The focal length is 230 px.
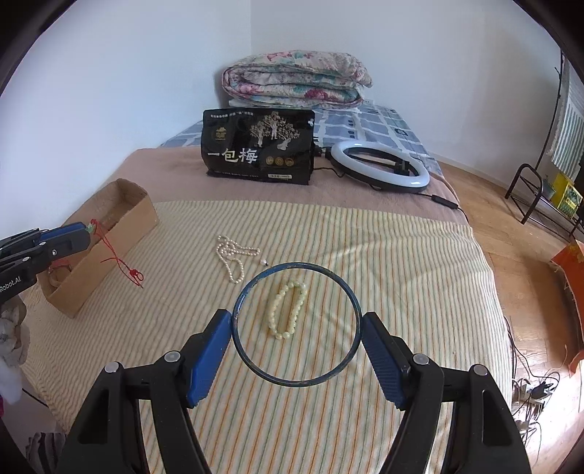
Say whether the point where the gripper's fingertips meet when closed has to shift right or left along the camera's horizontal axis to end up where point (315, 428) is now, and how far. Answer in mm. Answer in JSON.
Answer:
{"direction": "right", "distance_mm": 20}

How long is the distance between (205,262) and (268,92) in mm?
1025

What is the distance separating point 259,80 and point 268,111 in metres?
0.80

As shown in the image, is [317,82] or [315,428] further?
[317,82]

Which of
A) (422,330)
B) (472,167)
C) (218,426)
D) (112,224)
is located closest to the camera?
(218,426)

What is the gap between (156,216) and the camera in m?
0.35

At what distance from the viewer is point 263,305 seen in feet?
0.86

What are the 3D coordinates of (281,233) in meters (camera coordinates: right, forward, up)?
(-0.019, 0.338, 0.030)

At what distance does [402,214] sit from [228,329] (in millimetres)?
382

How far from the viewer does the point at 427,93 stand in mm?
1038

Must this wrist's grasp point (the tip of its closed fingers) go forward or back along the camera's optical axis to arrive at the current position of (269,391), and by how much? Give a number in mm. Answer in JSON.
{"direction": "forward", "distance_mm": 66}

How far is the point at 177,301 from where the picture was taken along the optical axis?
0.26 meters

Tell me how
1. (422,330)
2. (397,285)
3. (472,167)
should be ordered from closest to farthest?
(422,330) < (397,285) < (472,167)

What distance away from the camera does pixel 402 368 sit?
0.209 feet

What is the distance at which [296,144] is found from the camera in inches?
15.07

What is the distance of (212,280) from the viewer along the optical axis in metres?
0.28

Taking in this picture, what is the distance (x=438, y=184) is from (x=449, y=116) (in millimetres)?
1268

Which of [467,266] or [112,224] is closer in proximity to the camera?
[467,266]

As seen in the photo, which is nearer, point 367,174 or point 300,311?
point 300,311

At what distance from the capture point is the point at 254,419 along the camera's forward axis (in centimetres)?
17.5

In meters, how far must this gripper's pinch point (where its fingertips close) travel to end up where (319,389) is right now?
0.13

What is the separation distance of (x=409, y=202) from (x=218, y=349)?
0.44 m

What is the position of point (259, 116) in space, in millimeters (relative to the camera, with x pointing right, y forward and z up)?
(-65, 367, 261)

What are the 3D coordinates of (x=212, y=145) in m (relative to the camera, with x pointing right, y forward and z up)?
(-0.169, 0.410, 0.226)

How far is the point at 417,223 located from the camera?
1.180 feet

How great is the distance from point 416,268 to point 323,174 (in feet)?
0.93

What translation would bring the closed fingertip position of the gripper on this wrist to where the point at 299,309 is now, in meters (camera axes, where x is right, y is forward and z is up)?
(0.005, 0.126, -0.028)
